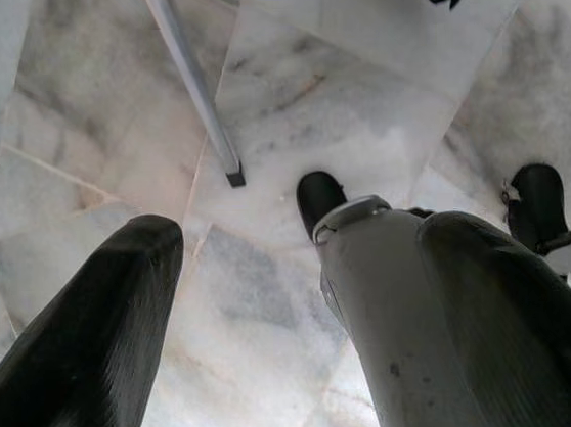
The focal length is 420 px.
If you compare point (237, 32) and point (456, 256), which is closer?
point (456, 256)

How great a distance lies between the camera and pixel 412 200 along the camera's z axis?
0.611 metres

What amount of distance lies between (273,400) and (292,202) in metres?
0.310

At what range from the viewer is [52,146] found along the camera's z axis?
0.626 m

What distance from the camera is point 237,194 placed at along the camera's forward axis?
24.35 inches

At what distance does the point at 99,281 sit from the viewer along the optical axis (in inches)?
2.65

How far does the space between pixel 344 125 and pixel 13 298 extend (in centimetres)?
58.5

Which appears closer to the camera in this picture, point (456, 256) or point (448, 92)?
point (456, 256)

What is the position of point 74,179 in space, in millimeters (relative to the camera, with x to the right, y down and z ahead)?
(-324, -52, 629)

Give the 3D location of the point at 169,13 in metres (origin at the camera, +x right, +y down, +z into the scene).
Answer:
(-0.102, -0.175, 0.359)

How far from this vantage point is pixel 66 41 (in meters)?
0.610

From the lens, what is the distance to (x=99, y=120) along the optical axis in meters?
0.618

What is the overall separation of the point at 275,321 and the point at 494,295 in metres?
0.583

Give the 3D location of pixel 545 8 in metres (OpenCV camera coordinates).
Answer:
(0.365, -0.288, 0.585)

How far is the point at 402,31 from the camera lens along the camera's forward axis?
1.940 feet

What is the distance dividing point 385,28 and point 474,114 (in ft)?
0.585

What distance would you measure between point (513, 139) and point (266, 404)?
541mm

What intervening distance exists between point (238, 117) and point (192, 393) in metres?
0.433

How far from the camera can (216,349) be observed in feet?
2.110

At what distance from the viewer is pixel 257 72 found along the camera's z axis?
601 mm
